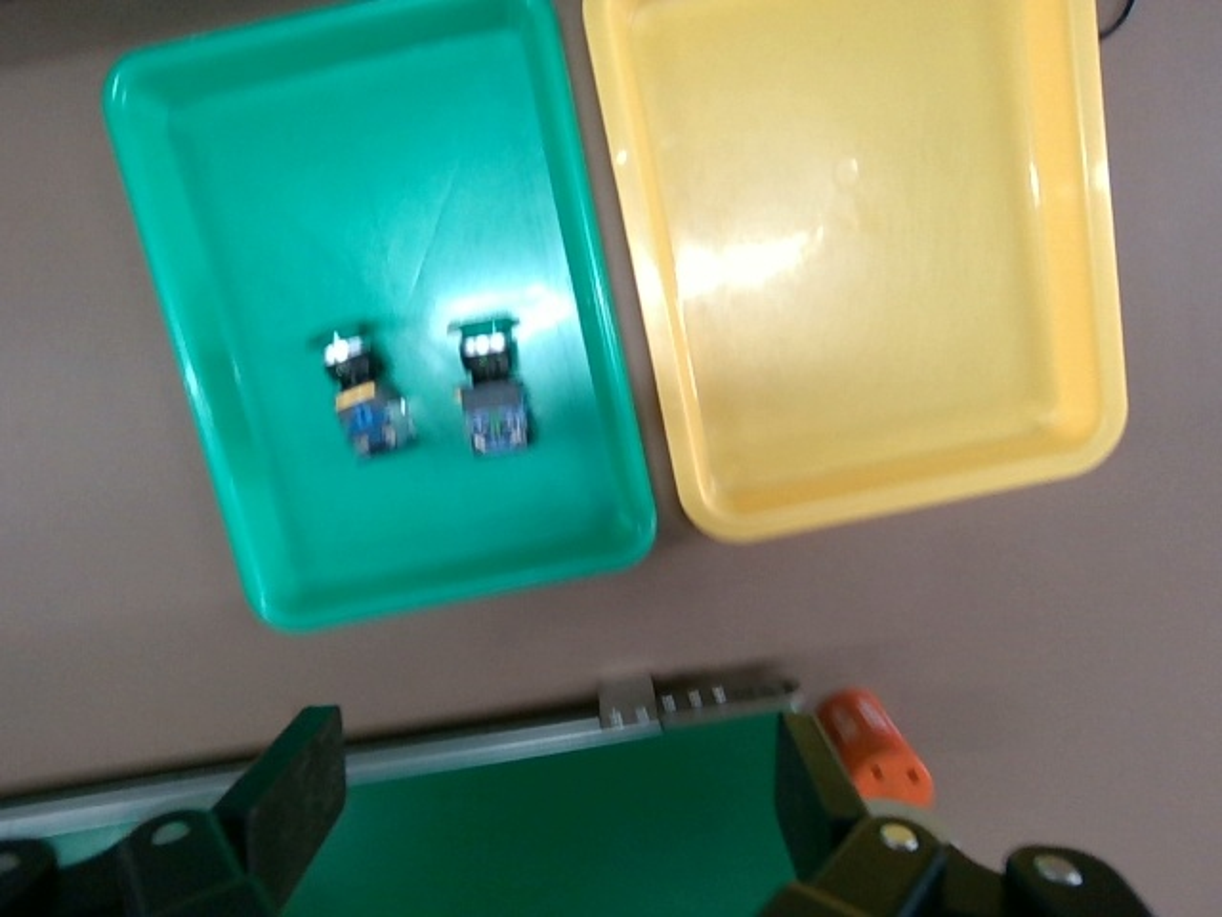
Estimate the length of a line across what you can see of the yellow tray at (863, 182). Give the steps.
Real size ≈ 26.6 cm
Edges: (636, 273), (1112, 235)
Size in pixels = √((1112 - 636)² + (273 - 235)²) = 478 px
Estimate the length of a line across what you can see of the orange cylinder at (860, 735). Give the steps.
Real size ≈ 7.9 cm
Edges: (833, 696), (909, 804)
Size in pixels = √((909 - 833)² + (804 - 696)²) = 132 px
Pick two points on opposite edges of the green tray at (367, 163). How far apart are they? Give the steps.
Real size ≈ 25.1 cm
Edges: (174, 349), (600, 263)
Size in pixels = √((600 - 174)² + (349 - 263)²) = 435 px
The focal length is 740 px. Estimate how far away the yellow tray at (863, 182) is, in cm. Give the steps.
Depth = focal length × real size / size in pixels = 740 × 26.6 / 478 = 41.2 cm
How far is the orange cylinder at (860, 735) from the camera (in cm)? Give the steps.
Depth = focal length × real size / size in pixels = 740 × 7.9 / 132 = 44.3 cm
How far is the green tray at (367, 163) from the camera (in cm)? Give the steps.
Depth = focal length × real size / size in pixels = 740 × 25.1 / 435 = 42.7 cm
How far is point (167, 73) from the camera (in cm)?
40.6
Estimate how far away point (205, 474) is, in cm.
45.7
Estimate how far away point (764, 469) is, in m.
0.46
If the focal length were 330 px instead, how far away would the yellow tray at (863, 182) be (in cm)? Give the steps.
Depth = focal length × real size / size in pixels = 330 × 26.6 / 478 = 18.4 cm
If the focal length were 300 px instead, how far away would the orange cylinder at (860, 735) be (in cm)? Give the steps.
Depth = focal length × real size / size in pixels = 300 × 7.9 / 132 = 18.0 cm
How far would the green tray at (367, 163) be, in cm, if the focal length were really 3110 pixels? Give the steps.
Depth = focal length × real size / size in pixels = 3110 × 25.1 / 435 = 179.5 cm
